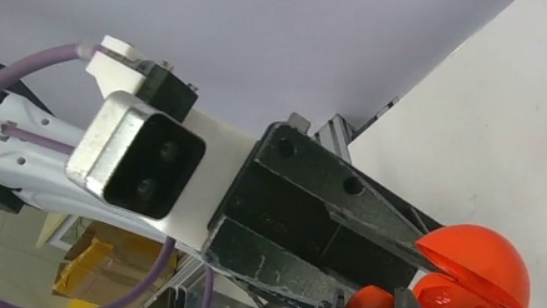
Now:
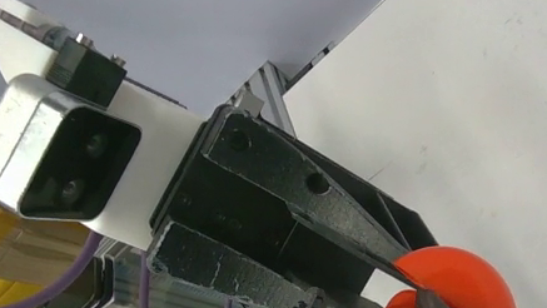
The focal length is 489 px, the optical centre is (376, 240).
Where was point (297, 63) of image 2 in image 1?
[363, 116]
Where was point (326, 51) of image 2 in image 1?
[390, 105]
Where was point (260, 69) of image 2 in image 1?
[330, 121]
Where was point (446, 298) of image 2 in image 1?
moved
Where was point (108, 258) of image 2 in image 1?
[181, 289]
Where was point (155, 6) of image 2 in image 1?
[241, 66]
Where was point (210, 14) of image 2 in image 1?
[288, 72]
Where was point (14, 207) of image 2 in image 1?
moved
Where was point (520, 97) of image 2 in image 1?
out of view
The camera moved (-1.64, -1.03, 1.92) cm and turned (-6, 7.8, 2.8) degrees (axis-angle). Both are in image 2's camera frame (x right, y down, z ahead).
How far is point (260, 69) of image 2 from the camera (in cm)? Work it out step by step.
In image 1: (330, 121)
Lens distortion: small
With the camera's turn undone = (330, 121) rotated by (6, -7.8, -2.8) degrees = (251, 66)
Disparity in x = 251 - 260 = -9 px, too small to triangulate
Estimated depth ~ 67.5 cm
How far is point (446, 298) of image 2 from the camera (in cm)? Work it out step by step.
In image 1: it moved, so can't triangulate
Estimated depth ~ 14.1 cm
